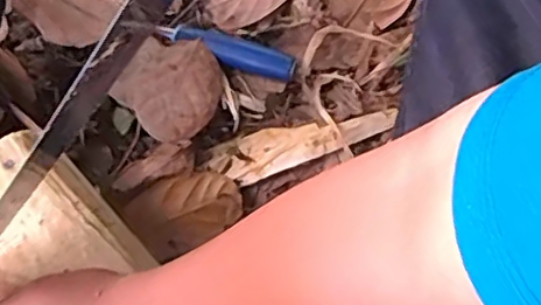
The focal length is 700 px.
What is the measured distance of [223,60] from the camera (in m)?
0.589

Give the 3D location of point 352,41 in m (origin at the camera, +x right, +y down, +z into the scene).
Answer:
(0.073, -0.098, 0.614)

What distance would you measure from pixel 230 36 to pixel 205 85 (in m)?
0.049

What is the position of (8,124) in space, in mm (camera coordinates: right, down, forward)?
(-205, -22, 561)

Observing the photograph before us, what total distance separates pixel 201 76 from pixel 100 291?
21.4 cm

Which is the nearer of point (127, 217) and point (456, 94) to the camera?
point (456, 94)

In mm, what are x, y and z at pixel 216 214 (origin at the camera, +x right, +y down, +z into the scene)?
(-44, 50, 575)

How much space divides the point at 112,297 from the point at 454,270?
25.5 cm

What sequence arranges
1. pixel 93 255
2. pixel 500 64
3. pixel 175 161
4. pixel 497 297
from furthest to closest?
pixel 175 161
pixel 93 255
pixel 500 64
pixel 497 297

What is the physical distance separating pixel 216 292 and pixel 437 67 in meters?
0.160

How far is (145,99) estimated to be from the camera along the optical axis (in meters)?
0.567

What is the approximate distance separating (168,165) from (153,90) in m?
0.061

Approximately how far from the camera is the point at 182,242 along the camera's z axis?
58.1 centimetres

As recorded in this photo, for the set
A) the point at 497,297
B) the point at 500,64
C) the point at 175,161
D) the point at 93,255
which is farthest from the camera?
the point at 175,161

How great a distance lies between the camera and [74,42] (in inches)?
23.21

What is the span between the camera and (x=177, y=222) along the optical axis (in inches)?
22.79

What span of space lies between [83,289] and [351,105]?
0.876 ft

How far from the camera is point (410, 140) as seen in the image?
270mm

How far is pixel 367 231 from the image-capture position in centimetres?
24.5

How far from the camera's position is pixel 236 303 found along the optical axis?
12.21 inches

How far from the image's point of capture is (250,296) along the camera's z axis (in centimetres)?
30.0

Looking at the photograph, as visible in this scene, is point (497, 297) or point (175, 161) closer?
point (497, 297)

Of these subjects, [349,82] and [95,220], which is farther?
[349,82]
